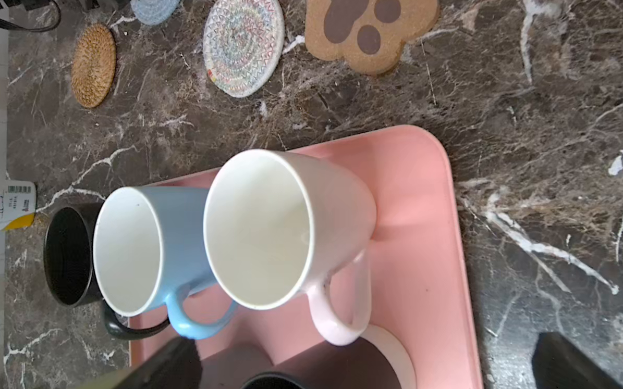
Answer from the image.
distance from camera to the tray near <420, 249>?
Around 24.9 cm.

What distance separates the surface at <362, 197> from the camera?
Around 24.7 cm.

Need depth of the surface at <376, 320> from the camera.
Around 27.2 cm.

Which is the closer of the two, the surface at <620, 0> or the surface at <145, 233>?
The surface at <620, 0>.

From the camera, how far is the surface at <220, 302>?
Around 37.4 cm.

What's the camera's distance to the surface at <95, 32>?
Around 50.8 cm.

